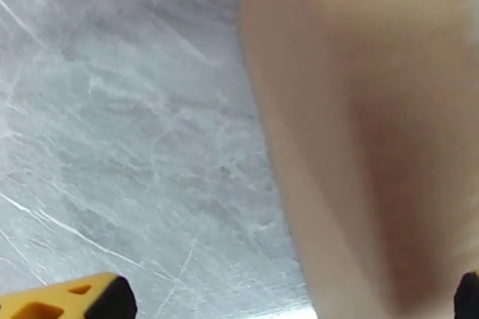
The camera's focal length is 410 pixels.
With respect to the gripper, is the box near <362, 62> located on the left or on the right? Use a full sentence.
From the hand's current position, the box near <362, 62> is to the right.

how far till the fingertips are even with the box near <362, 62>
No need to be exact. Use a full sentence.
Only counting the approach direction, the box near <362, 62> is forward of the fingertip plane by 4 cm.

